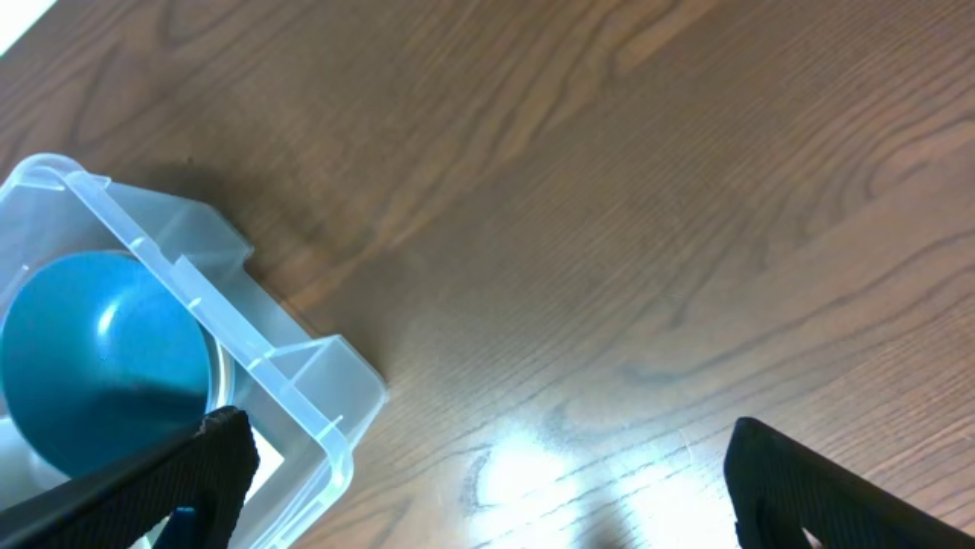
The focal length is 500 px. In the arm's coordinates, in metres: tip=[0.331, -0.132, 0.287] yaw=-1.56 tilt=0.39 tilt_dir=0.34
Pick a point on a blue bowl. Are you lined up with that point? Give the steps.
Blue bowl: pixel (102, 343)
Going straight down, the gripper lands at: (536, 296)
Offset right in the picture ≈ -0.354 m
Offset up in the picture ≈ -0.042 m
Picture right, in the arm's axes = (cos(yaw), sin(yaw)) = (cos(-1.56), sin(-1.56)) = (0.011, -1.000)
Picture up, in the arm's axes = (-sin(yaw), cos(yaw)) = (1.000, 0.011)
Move = offset right * picture right + offset up * picture up = -0.354 * (0.011, -1.000) + (-0.042) * (1.000, 0.011) = (-0.046, 0.354) m
Goal = tip + move = (0.331, -0.132) + (-0.046, 0.354) = (0.285, 0.222) m
Length of the move = sqrt((-0.046)^2 + 0.354^2) = 0.357 m
Lined up (within 0.02 m)? 0.357 >= 0.02, so no
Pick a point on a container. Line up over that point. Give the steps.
Container: pixel (310, 391)
Going straight down, the gripper lands at: (536, 296)
Offset right in the picture ≈ -0.139 m
Offset up in the picture ≈ -0.053 m
Picture right, in the arm's axes = (cos(yaw), sin(yaw)) = (cos(-1.56), sin(-1.56)) = (0.011, -1.000)
Picture up, in the arm's axes = (-sin(yaw), cos(yaw)) = (1.000, 0.011)
Move = offset right * picture right + offset up * picture up = -0.139 * (0.011, -1.000) + (-0.053) * (1.000, 0.011) = (-0.055, 0.138) m
Goal = tip + move = (0.331, -0.132) + (-0.055, 0.138) = (0.276, 0.006) m
Length of the move = sqrt((-0.055)^2 + 0.138^2) = 0.149 m
Lined up to begin with (within 0.02 m)? 0.149 >= 0.02, so no
